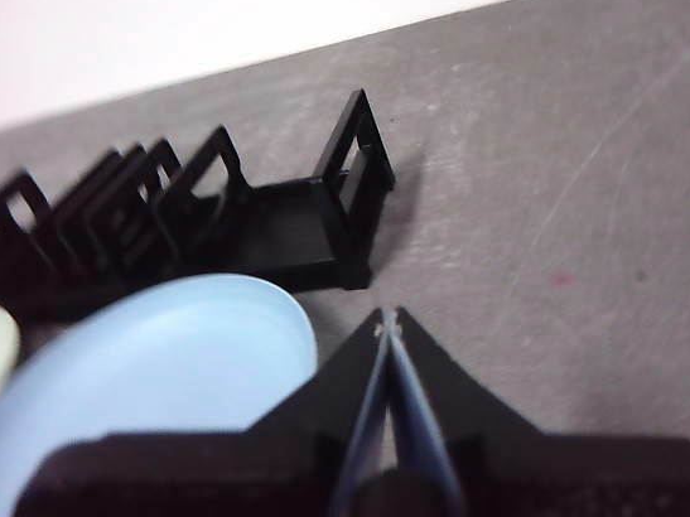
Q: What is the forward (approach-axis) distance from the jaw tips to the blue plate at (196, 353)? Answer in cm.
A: roughly 18.4cm
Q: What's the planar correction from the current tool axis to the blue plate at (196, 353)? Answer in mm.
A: 117mm to the left, 131mm down
